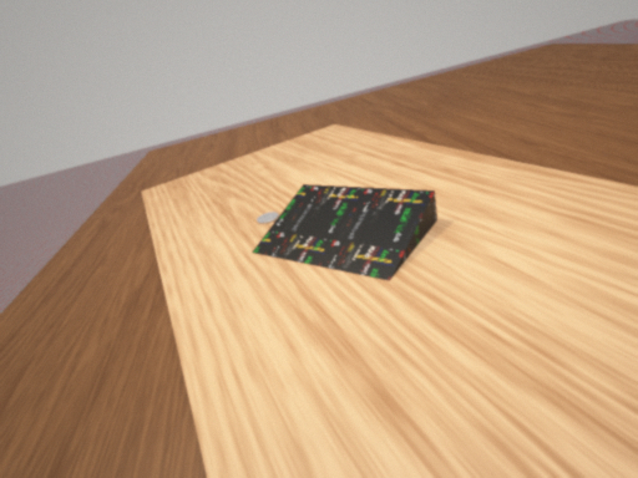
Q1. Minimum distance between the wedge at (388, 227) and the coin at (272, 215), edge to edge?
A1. approx. 18 mm

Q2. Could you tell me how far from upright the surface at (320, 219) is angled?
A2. approx. 73°

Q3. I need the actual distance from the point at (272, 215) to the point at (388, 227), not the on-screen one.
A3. approx. 126 mm

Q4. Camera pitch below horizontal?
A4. approx. 28°

